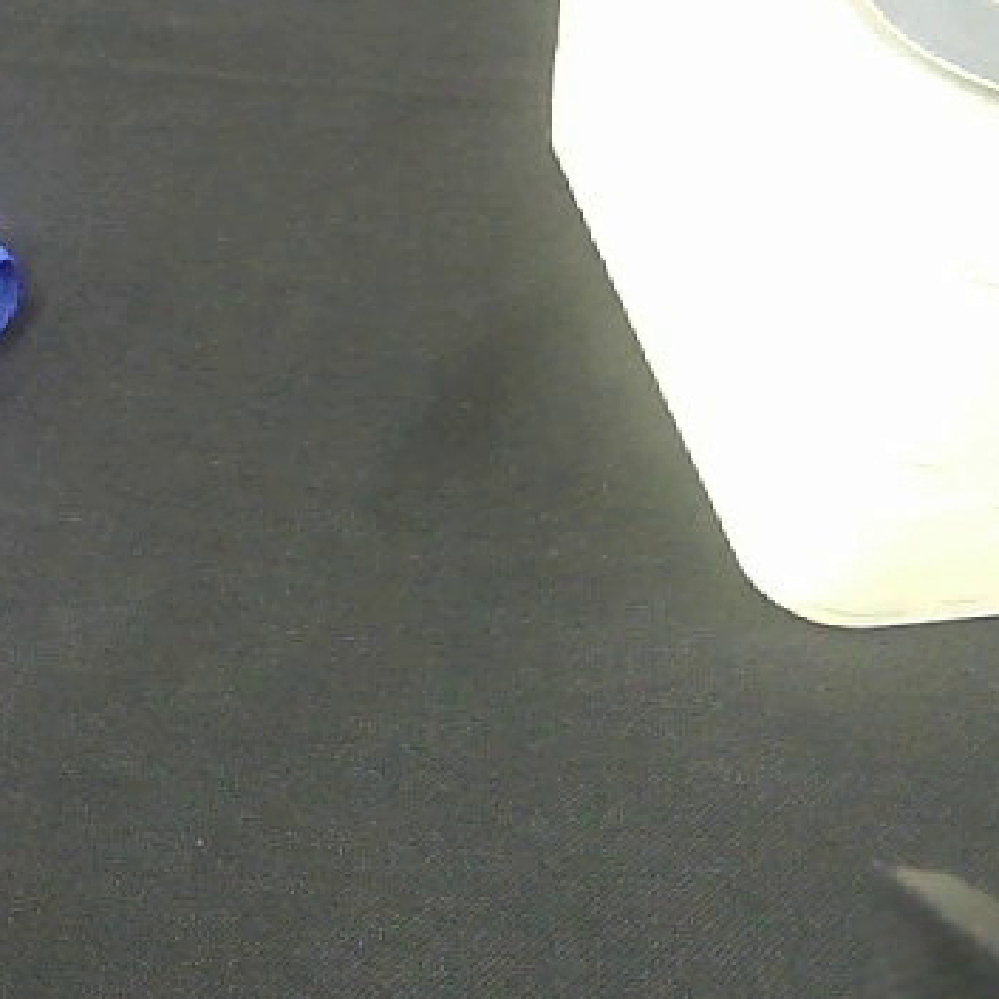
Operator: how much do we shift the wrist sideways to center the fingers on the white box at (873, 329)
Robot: right: 0.138 metres
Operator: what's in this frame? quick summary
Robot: A bright white object with a rounded corner sits at the upper right on a dark grey fabric-like surface, with a bit of something blue at the left edge and a blurry pale tip at the lower right.
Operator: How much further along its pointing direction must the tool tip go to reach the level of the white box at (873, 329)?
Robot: ~0.234 metres
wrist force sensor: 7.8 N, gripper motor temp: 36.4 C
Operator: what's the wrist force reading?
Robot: The wrist force sensor reads 7.8 N.
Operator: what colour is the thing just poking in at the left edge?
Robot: Deep blue
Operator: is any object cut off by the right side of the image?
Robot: Yes, at least one object runs out of the frame on the right.
